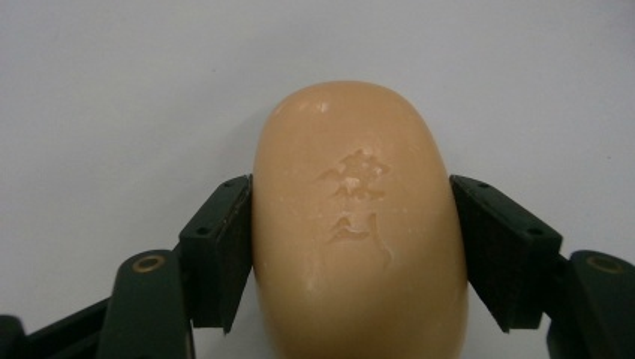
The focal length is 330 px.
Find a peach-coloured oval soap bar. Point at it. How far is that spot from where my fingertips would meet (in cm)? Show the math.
Where the fingertips would meet: pixel (347, 198), depth ≈ 11.2 cm
Peach-coloured oval soap bar: pixel (360, 262), depth ≈ 7.3 cm
Ahead = object depth − fingertip depth = 7.3 − 11.2 = -3.9 cm
Right of the fingertips ≈ -0.1 cm
Down from the fingertips ≈ 1.2 cm
Straight-line distance = √(ahead² + right² + down²) = √((-3.9)² + (-0.1)² + 1.2²) = 4.1 cm
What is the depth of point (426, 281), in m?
0.074
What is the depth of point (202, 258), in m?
0.067
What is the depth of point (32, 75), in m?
0.146
